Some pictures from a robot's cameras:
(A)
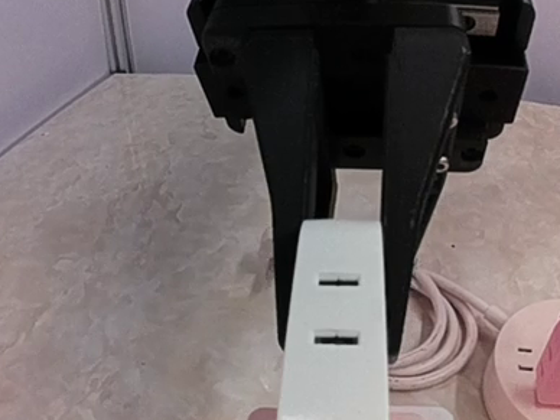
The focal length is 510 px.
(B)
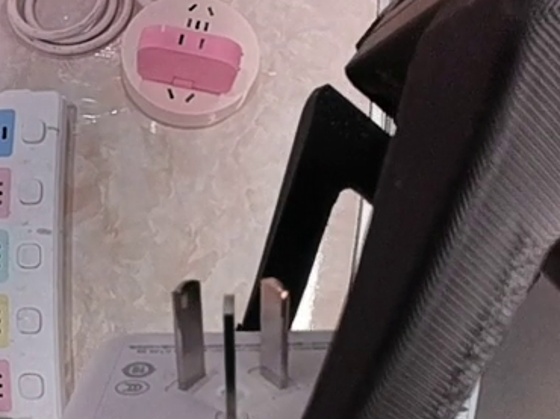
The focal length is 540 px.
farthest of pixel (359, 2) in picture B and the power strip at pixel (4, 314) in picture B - pixel (359, 2) in picture B
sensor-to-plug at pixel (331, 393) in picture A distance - 0.070 metres
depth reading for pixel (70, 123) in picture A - 0.589 metres
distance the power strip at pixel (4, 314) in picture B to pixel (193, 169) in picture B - 0.165 metres
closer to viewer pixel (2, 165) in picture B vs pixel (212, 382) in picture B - pixel (212, 382) in picture B
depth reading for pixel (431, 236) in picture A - 0.371 metres
